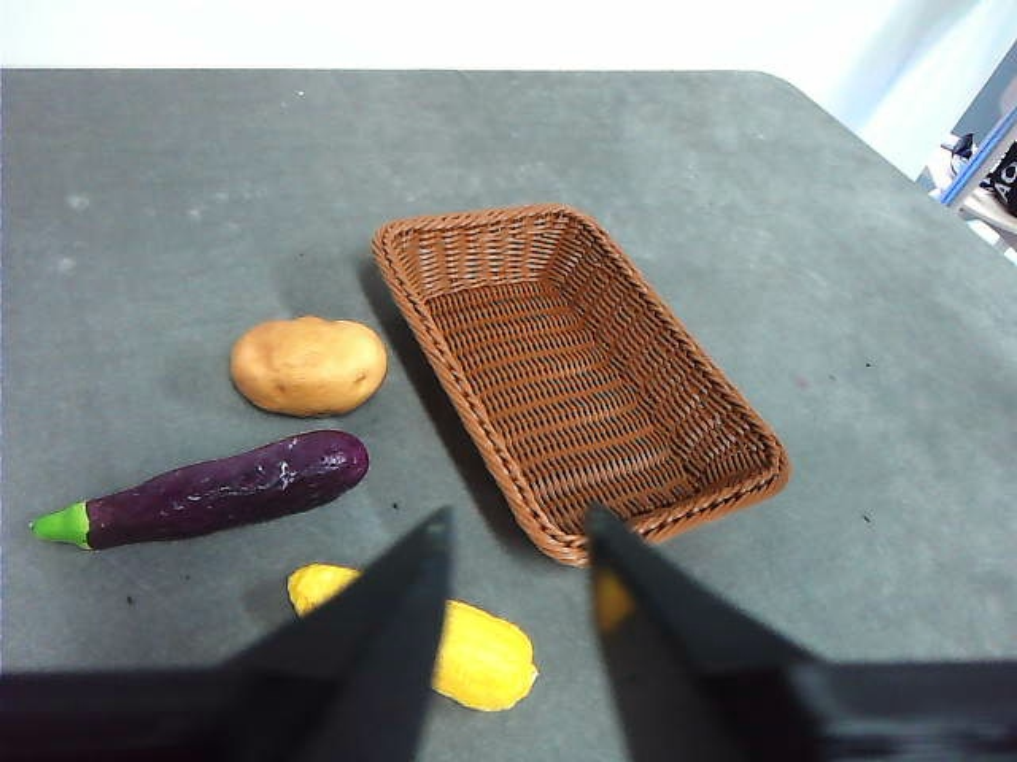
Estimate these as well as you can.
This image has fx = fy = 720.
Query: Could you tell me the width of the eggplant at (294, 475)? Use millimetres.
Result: 36
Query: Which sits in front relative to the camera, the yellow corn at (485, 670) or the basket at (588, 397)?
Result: yellow corn
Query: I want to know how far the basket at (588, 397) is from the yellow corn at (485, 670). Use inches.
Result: 9.4
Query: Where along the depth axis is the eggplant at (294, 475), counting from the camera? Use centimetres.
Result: 40.1
